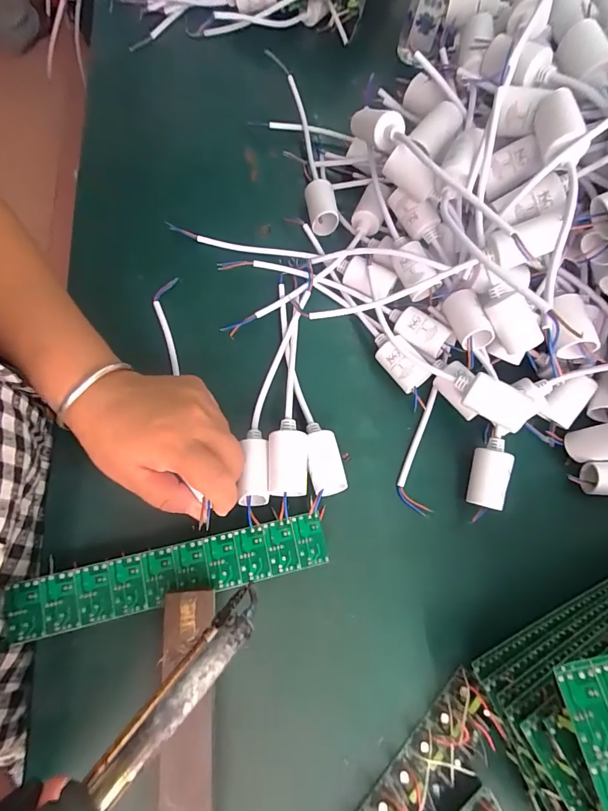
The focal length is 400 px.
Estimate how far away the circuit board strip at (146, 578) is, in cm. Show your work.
Edge pixels: (4, 617), (323, 536)
Actual size ≈ 21.9 cm
Size in the image = sqrt((323 - 4)^2 + (617 - 536)^2) = 329 px
Depth = focal length * actual size / size in the image = 400 * 21.9 / 329 = 26.6 cm
